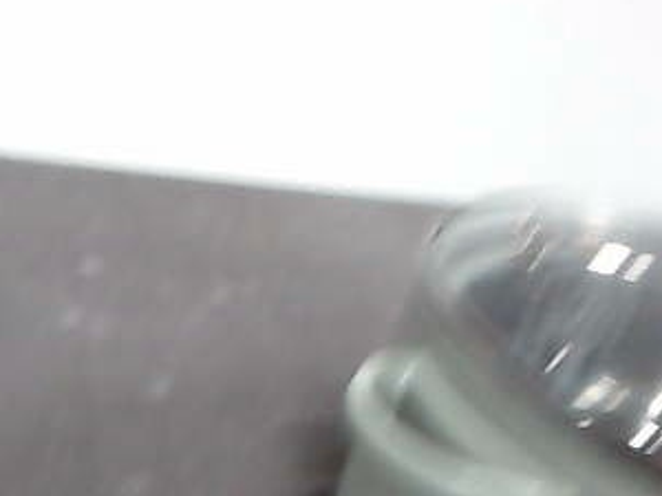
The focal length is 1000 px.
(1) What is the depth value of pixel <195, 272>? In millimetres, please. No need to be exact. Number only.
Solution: 642
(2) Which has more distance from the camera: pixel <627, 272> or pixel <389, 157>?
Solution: pixel <389, 157>
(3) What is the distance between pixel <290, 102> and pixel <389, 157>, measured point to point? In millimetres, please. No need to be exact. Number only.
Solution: 103
